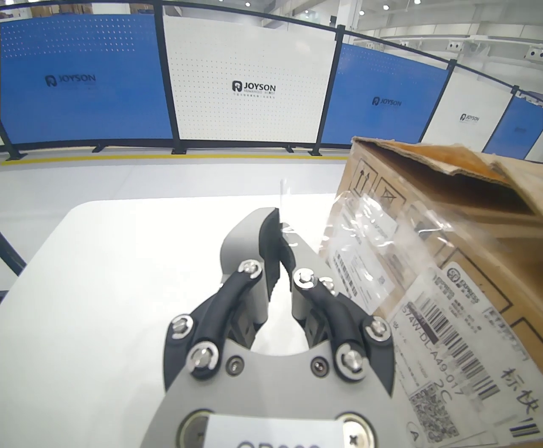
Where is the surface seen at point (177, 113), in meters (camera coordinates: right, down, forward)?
(-0.915, -1.016, 1.812)

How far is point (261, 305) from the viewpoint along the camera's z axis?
0.096 m

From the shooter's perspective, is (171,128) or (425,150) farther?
(171,128)

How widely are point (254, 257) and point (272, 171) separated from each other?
1.903 metres

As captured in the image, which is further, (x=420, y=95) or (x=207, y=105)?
(x=420, y=95)

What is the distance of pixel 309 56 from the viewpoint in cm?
176.3

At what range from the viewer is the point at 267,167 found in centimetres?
197.4

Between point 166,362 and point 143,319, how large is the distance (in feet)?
0.574

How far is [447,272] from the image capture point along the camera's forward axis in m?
0.104

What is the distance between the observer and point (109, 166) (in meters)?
1.657

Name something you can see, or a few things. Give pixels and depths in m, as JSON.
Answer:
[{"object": "wall", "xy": [249, 57], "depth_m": 1.678}]

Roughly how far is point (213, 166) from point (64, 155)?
1.365 m

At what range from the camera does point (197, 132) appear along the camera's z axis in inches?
77.02

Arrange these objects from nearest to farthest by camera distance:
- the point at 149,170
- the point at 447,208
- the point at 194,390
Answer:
1. the point at 194,390
2. the point at 447,208
3. the point at 149,170

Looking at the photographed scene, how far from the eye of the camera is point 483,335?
85 mm

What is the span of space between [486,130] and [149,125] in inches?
166.48

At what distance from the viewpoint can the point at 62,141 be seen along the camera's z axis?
1.708 m

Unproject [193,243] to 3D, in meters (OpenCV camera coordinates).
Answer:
(-0.118, 0.027, 0.284)
